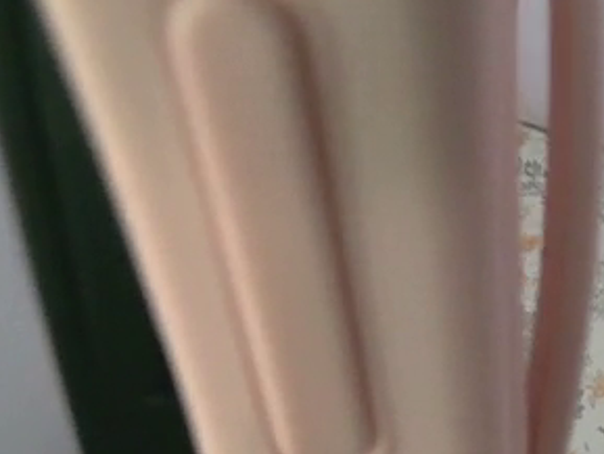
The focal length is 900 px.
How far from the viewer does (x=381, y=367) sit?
0.05m

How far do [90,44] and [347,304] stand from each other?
0.057 feet

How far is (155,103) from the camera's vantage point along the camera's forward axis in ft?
0.15

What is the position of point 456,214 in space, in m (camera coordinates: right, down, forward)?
(0.008, -0.001, 0.047)

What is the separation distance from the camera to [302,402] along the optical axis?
51 mm

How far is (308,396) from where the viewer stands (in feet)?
0.17

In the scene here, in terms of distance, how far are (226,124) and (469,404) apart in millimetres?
21

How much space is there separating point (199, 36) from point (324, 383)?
1.9 cm

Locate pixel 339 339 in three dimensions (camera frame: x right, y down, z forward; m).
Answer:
(0.002, 0.006, 0.049)

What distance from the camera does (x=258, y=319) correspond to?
0.162ft

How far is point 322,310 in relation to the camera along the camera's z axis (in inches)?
1.92

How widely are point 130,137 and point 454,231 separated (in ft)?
0.05

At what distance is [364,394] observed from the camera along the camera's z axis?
0.05 meters

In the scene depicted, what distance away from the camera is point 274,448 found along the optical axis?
2.07 inches

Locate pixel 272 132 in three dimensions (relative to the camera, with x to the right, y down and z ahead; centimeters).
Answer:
(-0.1, -0.4, 4.5)

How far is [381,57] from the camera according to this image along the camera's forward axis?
44mm
